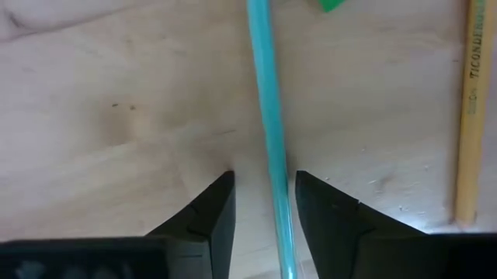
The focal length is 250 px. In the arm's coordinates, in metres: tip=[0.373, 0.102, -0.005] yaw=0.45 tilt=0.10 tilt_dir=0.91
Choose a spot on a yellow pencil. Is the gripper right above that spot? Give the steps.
Yellow pencil: pixel (471, 109)
Where the gripper would land: (271, 180)
Offset right in the picture: about 0.086 m
Offset up in the picture: about 0.031 m
Picture right, in the arm's axes = (cos(yaw), sin(yaw)) = (cos(0.45), sin(0.45)) = (0.900, 0.435)
Picture up, in the arm's axes = (-sin(yaw), cos(yaw)) = (-0.435, 0.900)
Move = offset right * picture right + offset up * picture up = 0.086 * (0.900, 0.435) + 0.031 * (-0.435, 0.900) = (0.064, 0.065) m
New position = tip + move = (0.373, 0.102) + (0.064, 0.065) = (0.437, 0.167) m
Length of the move = sqrt(0.064^2 + 0.065^2) = 0.091 m
Lined up (within 0.02 m)? 0.091 >= 0.02, so no
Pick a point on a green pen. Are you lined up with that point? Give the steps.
Green pen: pixel (271, 116)
Where the gripper would land: (271, 180)
Offset right in the picture: about -0.002 m
Offset up in the picture: about 0.029 m
Picture right, in the arm's axes = (cos(yaw), sin(yaw)) = (cos(0.45), sin(0.45)) = (0.900, 0.435)
Picture up, in the arm's axes = (-sin(yaw), cos(yaw)) = (-0.435, 0.900)
Move = offset right * picture right + offset up * picture up = -0.002 * (0.900, 0.435) + 0.029 * (-0.435, 0.900) = (-0.014, 0.025) m
New position = tip + move = (0.373, 0.102) + (-0.014, 0.025) = (0.359, 0.127) m
Length of the move = sqrt((-0.014)^2 + 0.025^2) = 0.029 m
Lined up (within 0.02 m)? 0.029 >= 0.02, so no
